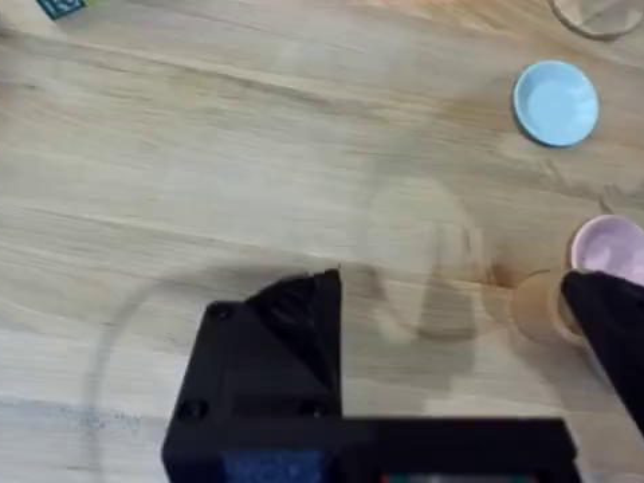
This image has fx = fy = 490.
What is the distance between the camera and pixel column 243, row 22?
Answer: 0.421 metres.
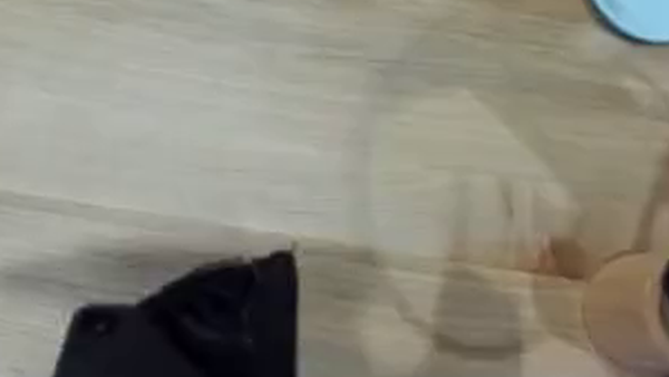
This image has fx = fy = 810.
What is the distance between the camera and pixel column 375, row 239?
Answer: 0.406 metres.
